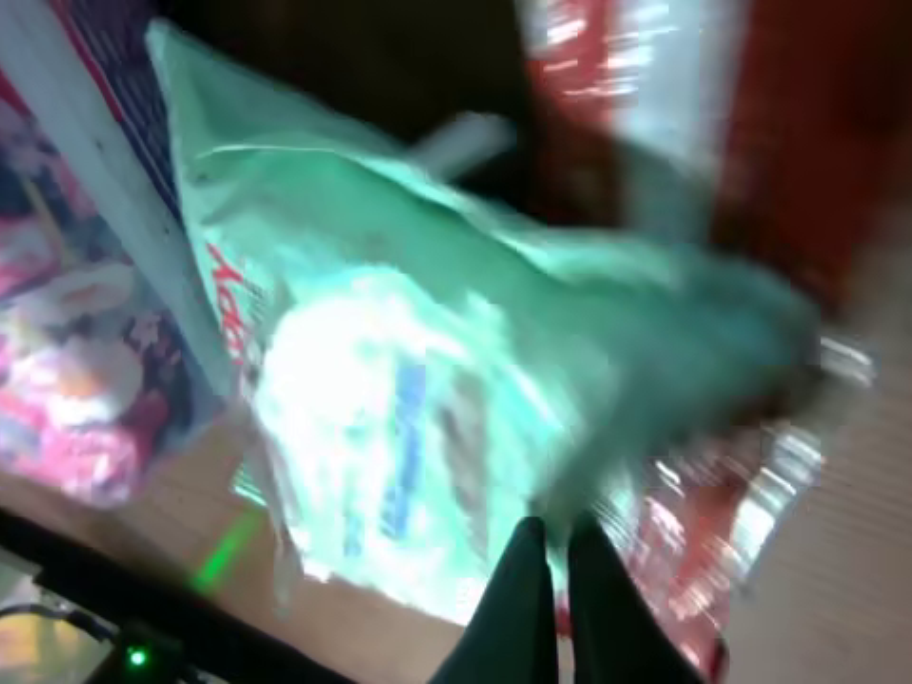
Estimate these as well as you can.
The orange-red packet seen at (700, 133): how far in front of the fingers, along the direction the hand points? Answer in m.
0.009 m
alignment move for the mint-green packet seen at (434, 361)?
[A] left 0.014 m; up 0.034 m [B] left 0.014 m; down 0.034 m
A
Would you need to slide right to line up with the orange-red packet seen at (700, 133)?
[A] No [B] Yes
B
Report the orange-red packet seen at (700, 133)'s offset above or below the gripper's aim line in the gripper's frame.
[A] down 0.062 m [B] up 0.062 m
B
With respect to the gripper, is the pink-red snack bag seen at (35, 342) located on the left or on the right?
[A] right [B] left
B
